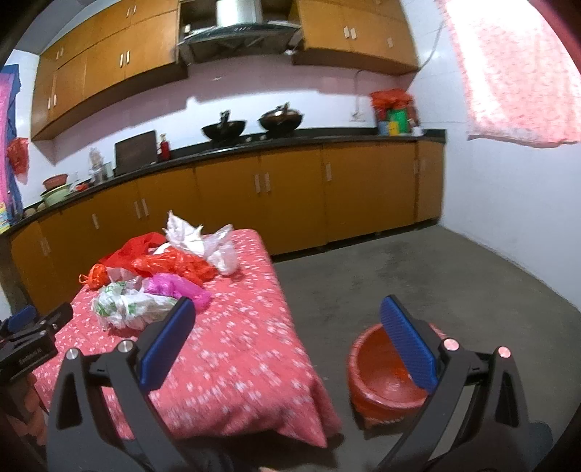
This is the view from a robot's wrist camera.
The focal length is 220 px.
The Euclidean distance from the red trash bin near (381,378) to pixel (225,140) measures 156.0 cm.
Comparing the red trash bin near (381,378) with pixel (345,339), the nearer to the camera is the red trash bin near (381,378).
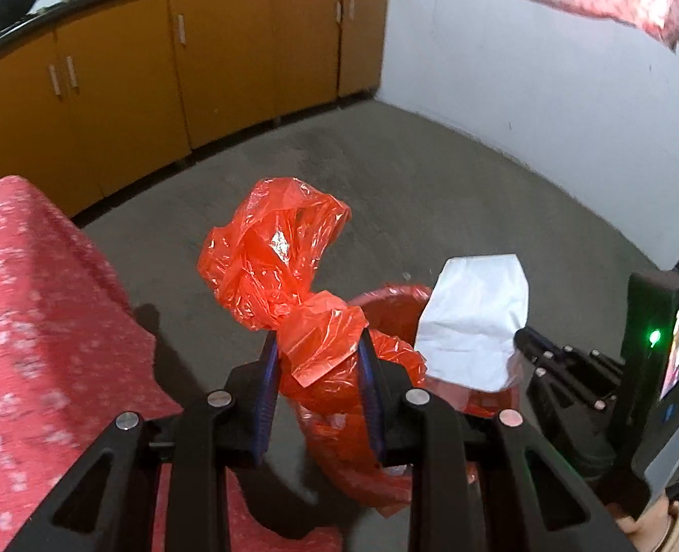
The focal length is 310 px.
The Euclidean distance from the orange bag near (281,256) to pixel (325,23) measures 143.5 cm.
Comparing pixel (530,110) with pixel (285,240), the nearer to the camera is pixel (285,240).
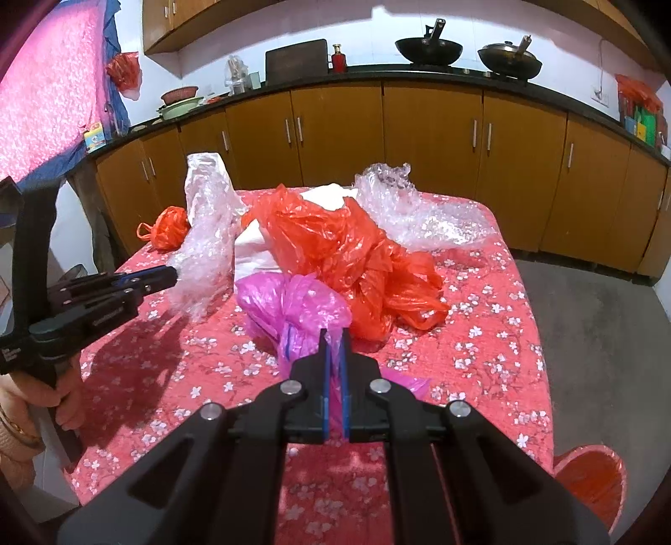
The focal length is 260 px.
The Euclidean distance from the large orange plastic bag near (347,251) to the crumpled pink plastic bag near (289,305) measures 5.4 cm.
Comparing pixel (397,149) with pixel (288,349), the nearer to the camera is pixel (288,349).
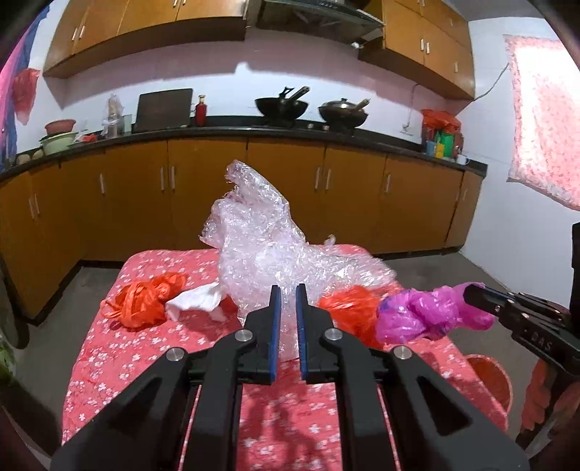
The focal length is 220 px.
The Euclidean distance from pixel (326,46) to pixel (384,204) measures 130.2 cm.
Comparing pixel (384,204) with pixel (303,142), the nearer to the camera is pixel (303,142).
